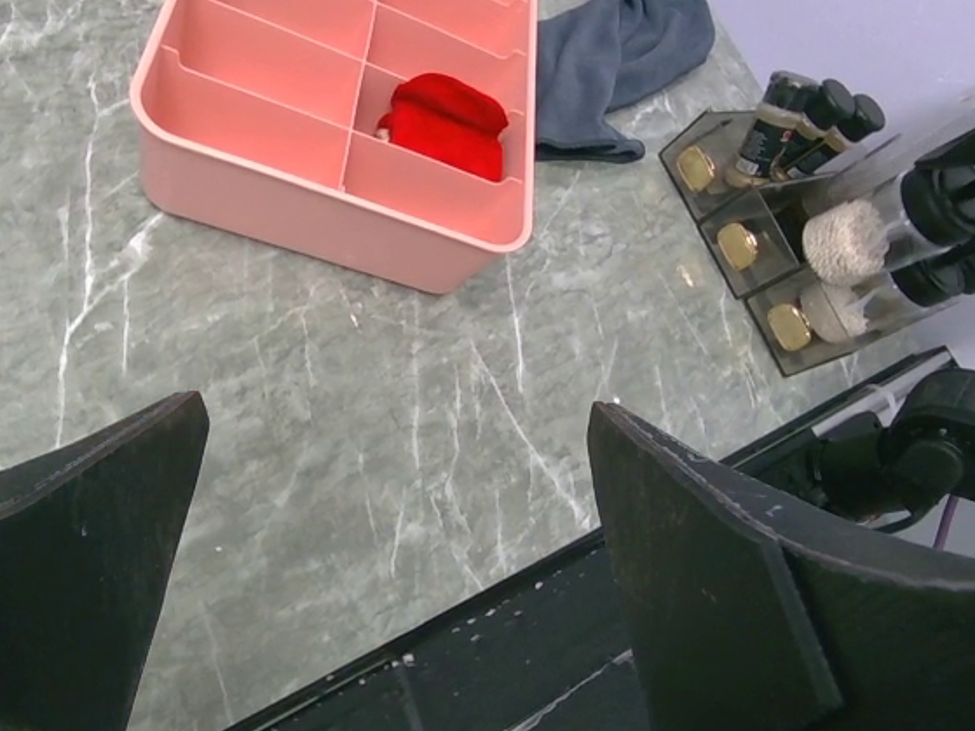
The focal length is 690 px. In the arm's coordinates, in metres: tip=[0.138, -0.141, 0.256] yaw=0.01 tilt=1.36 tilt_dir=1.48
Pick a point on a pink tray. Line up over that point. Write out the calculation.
Pink tray: at (272, 65)
Spot straight below the gripper: (204, 557)
Error right in the picture: about -0.009 m, after correcting for the viewing angle (in raw pixels, the point is right of the landing spot)
Error up in the picture: about 0.304 m
Picture right, in the arm's axes = (cos(yaw), sin(yaw)) = (cos(0.01), sin(0.01)) = (1.000, 0.010)
Picture up, in the arm's axes = (-sin(yaw), cos(yaw)) = (-0.010, 1.000)
Move = error right * picture right + error up * picture up = -0.009 * (1.000, 0.010) + 0.304 * (-0.010, 1.000) = (-0.012, 0.304) m
New position = tip + move = (0.138, -0.141) + (-0.012, 0.304) = (0.126, 0.163) m
Length of the move = sqrt((-0.012)^2 + 0.304^2) = 0.304 m
Lined up to begin with (within 0.02 m)? 0.304 >= 0.02, so no
